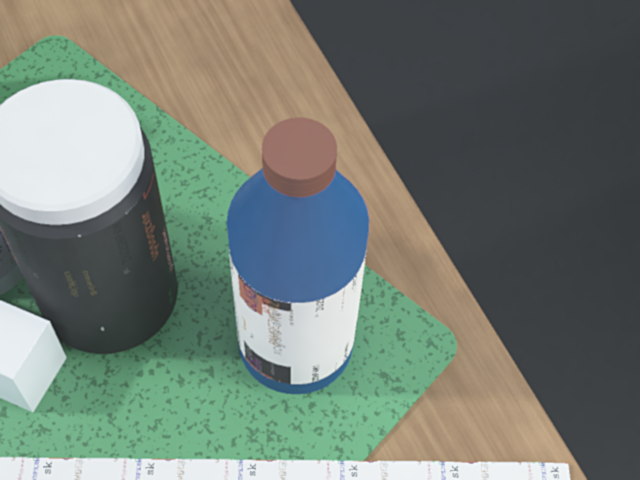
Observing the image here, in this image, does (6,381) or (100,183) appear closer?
(100,183)

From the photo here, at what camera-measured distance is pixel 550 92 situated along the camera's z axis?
1428 millimetres

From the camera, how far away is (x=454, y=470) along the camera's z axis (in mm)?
529

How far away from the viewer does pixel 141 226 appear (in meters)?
0.47

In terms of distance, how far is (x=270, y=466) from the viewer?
1.730 ft

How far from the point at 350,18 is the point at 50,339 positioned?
104.9 cm

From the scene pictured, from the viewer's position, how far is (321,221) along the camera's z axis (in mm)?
422

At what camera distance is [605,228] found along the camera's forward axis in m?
1.32

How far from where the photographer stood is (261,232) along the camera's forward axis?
428 millimetres

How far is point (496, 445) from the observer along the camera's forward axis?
540 mm

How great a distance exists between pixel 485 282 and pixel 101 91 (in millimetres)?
880

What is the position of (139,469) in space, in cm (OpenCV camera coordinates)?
(-9.3, 11.8, 52.5)

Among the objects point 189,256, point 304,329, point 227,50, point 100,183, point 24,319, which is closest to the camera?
point 100,183

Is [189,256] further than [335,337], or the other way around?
[189,256]

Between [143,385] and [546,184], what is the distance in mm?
907

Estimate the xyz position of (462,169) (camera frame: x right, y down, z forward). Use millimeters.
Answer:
(190, -94, 1359)

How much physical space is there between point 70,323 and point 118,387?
4.9 centimetres

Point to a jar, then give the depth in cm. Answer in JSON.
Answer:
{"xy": [85, 215], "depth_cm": 43.6}
